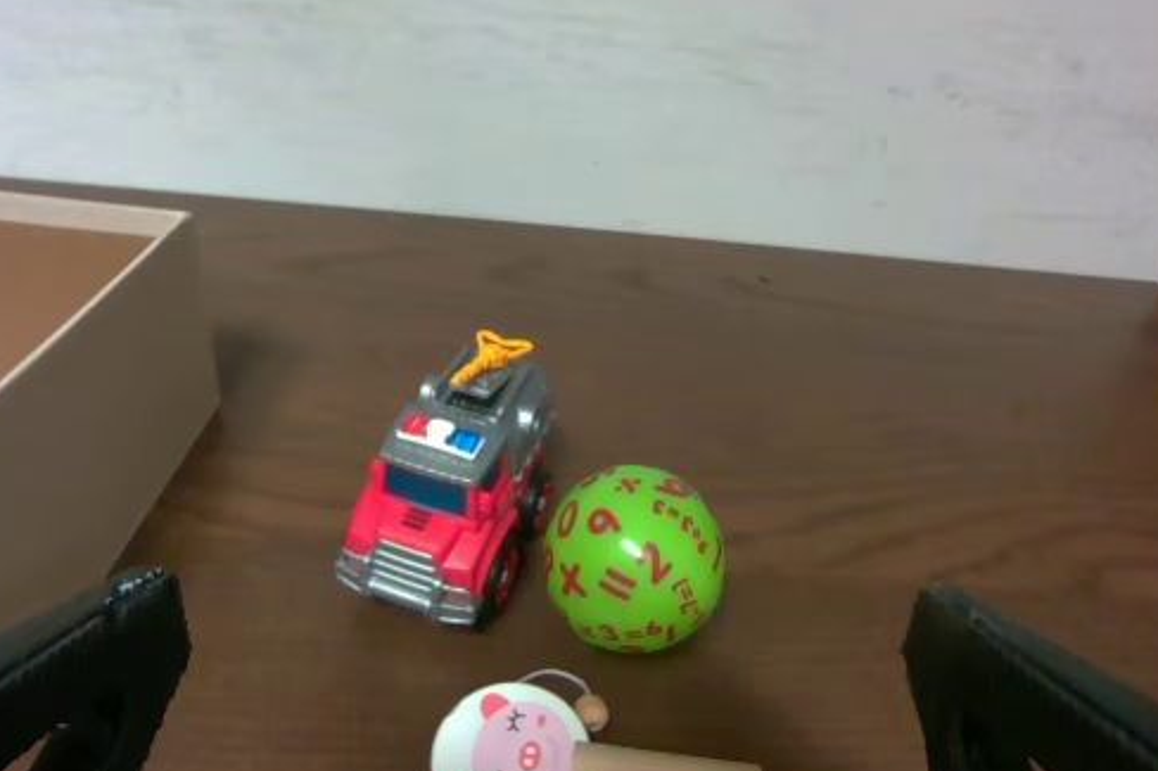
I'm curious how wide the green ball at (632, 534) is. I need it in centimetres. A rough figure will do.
The green ball at (632, 534): about 6 centimetres.
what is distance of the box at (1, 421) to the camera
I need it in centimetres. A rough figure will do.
Close to 22 centimetres.
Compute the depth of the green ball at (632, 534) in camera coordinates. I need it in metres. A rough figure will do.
Somewhere near 0.25 metres.
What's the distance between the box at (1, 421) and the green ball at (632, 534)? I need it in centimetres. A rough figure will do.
Looks like 19 centimetres.
